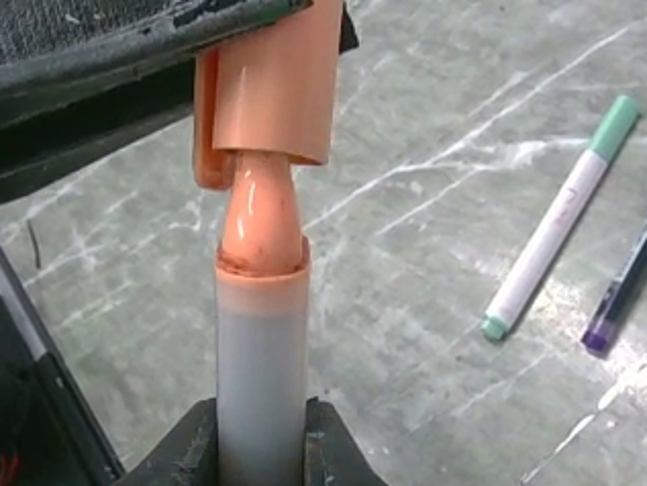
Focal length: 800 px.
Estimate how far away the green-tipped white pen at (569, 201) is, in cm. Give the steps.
Physical span ~ 12.4 cm
Edge pixels: (488, 338), (632, 98)
Apparent span = sqrt((632 - 488)**2 + (338 - 98)**2) = 280 px
Depth = focal length * physical span / apparent span = 800 * 12.4 / 280 = 35.4 cm
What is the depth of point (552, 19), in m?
0.402
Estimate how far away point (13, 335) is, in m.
0.518
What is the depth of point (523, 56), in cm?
40.3
